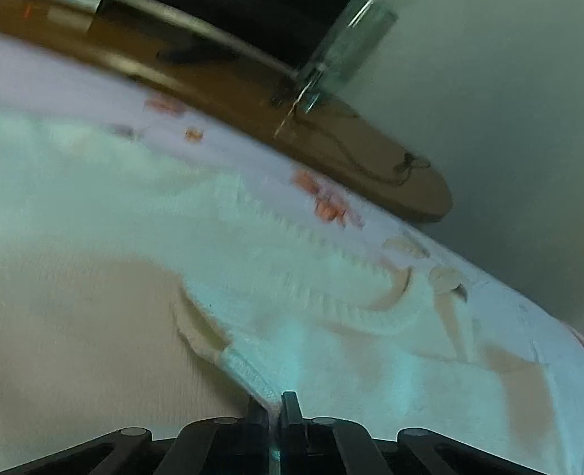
- distance from the white sweater near (x=58, y=271) to the wooden stand near (x=215, y=91): 563 millimetres.
- distance from pixel (x=380, y=79) to pixel (x=52, y=167): 953 millimetres.
- distance from pixel (x=97, y=181) to pixel (x=345, y=287): 159 millimetres.
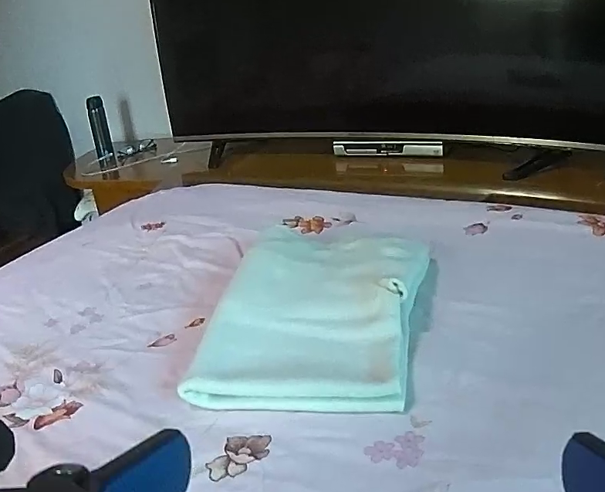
- distance from pixel (x=256, y=222) to the pale mint cloth near (x=313, y=328): 355 millimetres.
- distance from pixel (x=359, y=21) to pixel (x=362, y=295): 898 millimetres.
- distance from pixel (x=197, y=31) to pixel (x=418, y=91): 624 millimetres.
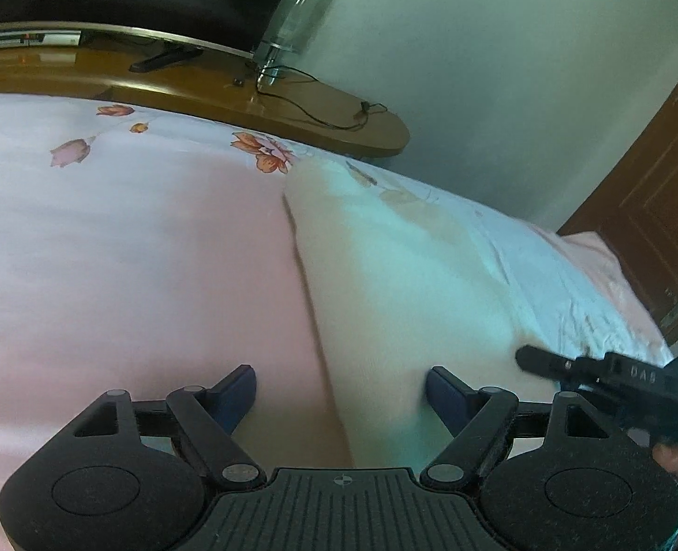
- distance from the pink floral bedsheet near (x=110, y=244) to the wooden shelf near (x=324, y=104): 736 millimetres.
- distance from pixel (x=476, y=108) to the pale folded garment near (x=389, y=282): 1197 millimetres.
- distance from pixel (x=633, y=317) to pixel (x=426, y=44): 944 millimetres.
